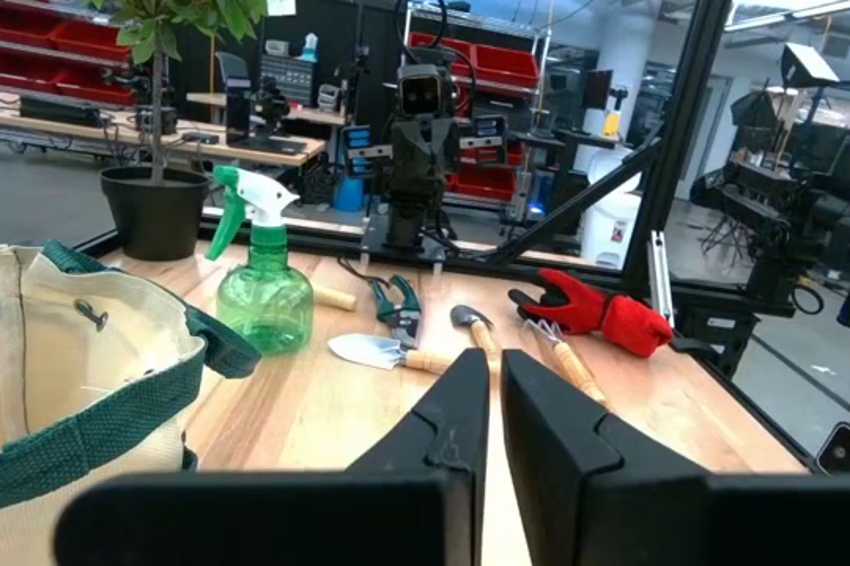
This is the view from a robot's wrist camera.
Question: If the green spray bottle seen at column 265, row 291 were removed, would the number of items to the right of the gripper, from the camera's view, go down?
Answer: No.

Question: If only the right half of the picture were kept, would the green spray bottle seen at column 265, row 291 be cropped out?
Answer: Yes.

